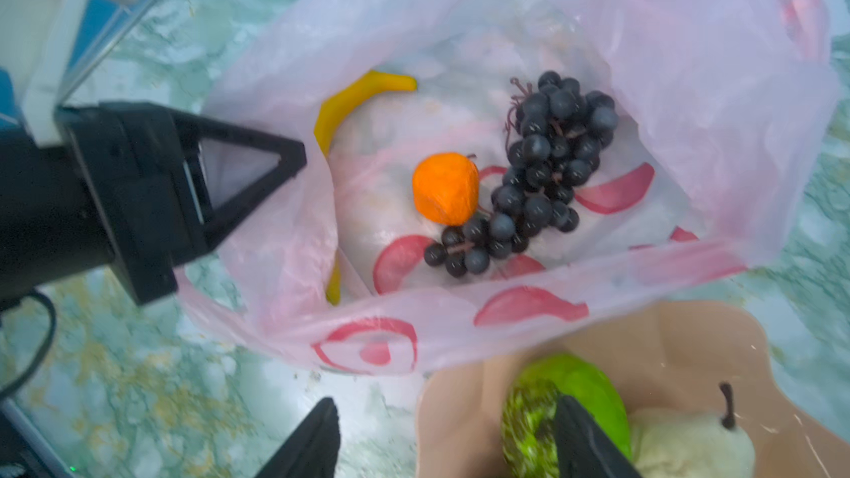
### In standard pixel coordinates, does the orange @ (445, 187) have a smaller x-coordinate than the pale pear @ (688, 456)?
Yes

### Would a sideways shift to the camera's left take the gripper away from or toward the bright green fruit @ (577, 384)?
Away from

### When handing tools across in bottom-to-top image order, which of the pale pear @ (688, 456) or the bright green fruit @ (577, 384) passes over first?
The pale pear

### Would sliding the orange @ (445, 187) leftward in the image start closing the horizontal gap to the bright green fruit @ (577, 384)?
No

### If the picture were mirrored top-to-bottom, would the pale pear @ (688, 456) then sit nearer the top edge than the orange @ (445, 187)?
Yes

